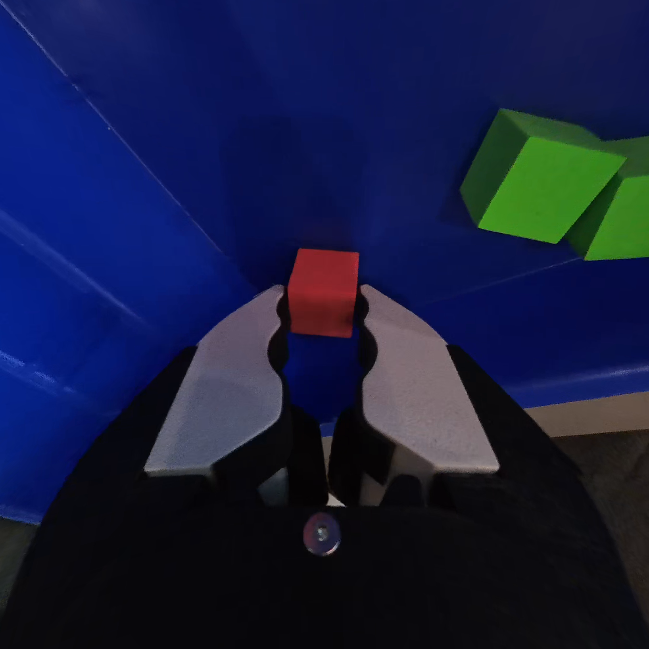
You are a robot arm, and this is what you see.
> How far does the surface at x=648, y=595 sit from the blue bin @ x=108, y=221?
15.0 in.
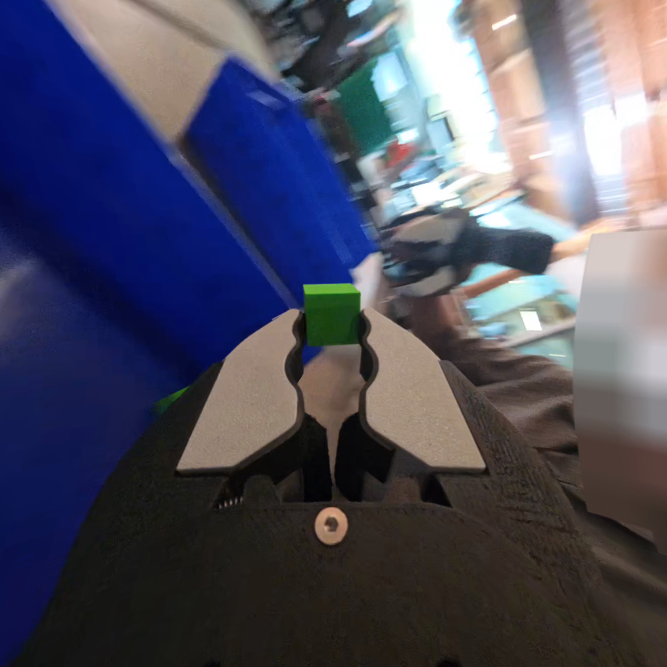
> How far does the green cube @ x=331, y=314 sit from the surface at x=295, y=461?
2.6 in.
